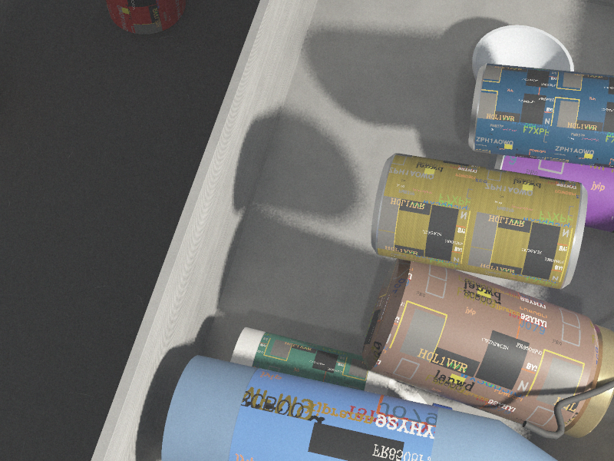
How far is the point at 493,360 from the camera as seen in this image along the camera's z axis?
0.510 meters

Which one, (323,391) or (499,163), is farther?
(499,163)

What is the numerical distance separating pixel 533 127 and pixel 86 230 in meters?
0.362

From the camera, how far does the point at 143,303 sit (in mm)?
653

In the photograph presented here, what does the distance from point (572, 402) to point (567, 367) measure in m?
0.024

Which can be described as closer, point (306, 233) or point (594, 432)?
point (594, 432)

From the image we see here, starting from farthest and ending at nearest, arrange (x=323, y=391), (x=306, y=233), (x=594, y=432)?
(x=306, y=233)
(x=594, y=432)
(x=323, y=391)

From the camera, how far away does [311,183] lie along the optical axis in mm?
701

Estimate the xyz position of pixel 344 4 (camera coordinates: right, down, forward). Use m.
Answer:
(0.036, -0.216, 0.791)

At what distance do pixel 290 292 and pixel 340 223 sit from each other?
2.92 inches

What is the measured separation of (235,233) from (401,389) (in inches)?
7.22

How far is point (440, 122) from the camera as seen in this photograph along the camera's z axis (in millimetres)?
731

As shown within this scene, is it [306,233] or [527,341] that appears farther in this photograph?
[306,233]

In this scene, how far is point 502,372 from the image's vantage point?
0.511 m

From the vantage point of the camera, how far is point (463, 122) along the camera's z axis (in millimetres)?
731

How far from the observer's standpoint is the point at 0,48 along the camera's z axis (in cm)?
76.5

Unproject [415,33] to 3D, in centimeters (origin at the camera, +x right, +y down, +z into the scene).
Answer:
(10.2, -18.5, 77.6)

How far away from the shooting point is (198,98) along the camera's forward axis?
742 millimetres

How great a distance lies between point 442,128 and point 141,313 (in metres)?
0.304

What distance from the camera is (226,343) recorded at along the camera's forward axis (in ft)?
2.086

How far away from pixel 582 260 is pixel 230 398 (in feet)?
1.118

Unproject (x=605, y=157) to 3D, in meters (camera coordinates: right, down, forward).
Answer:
(0.211, -0.051, 0.586)

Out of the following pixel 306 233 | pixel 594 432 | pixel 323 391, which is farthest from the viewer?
pixel 306 233
